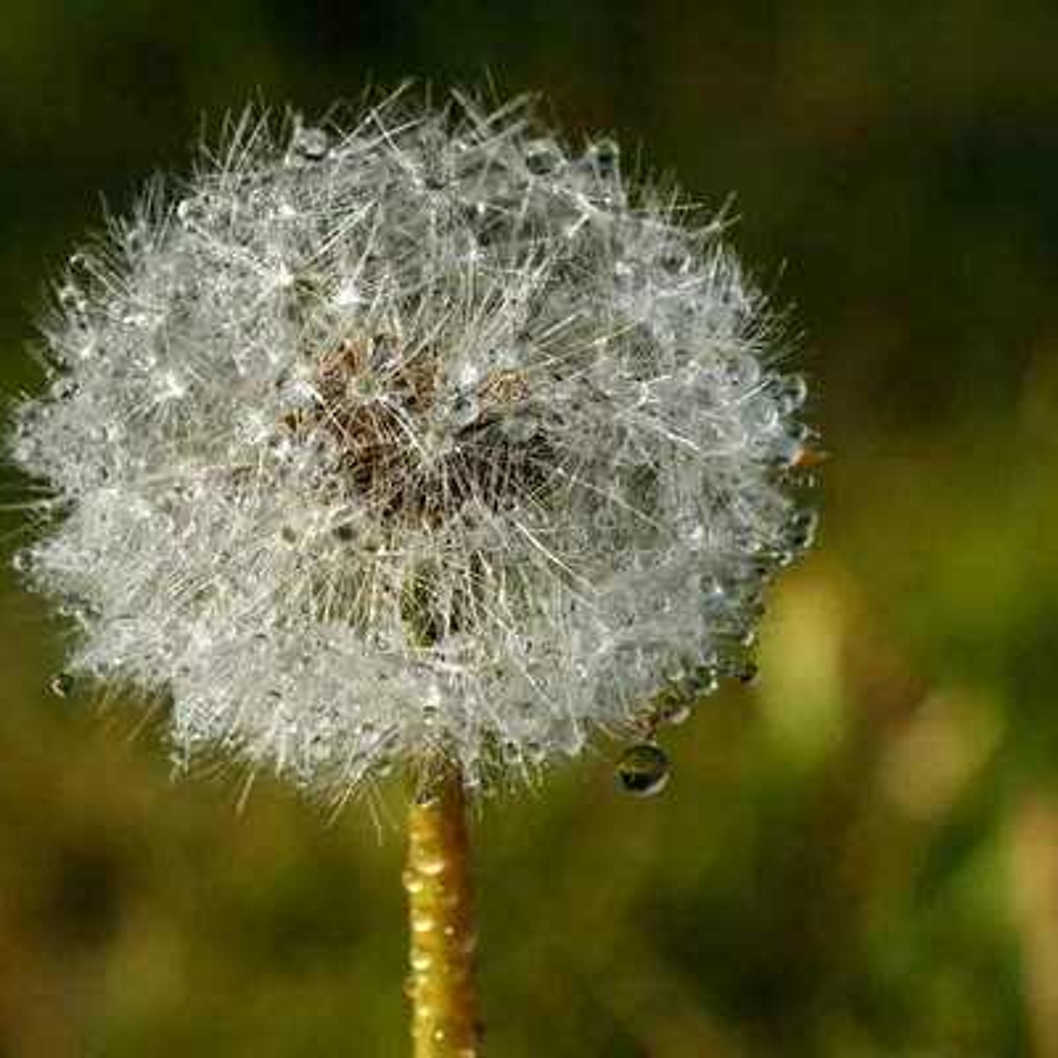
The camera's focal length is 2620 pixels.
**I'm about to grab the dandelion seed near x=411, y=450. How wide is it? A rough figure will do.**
0.04 m

